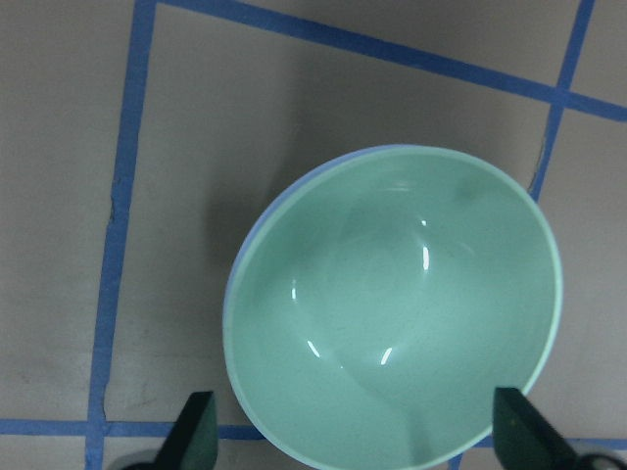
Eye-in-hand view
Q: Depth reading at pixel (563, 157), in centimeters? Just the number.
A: 29
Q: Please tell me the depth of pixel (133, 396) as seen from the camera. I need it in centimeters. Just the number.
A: 26
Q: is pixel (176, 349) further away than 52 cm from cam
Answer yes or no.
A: no
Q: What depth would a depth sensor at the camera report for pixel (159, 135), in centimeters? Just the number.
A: 23
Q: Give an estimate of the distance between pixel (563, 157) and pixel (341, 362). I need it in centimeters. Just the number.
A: 19
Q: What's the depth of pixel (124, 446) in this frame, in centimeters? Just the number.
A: 27
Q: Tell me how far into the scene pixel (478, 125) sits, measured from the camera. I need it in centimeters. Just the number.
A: 27
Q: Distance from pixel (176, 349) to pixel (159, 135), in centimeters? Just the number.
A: 12
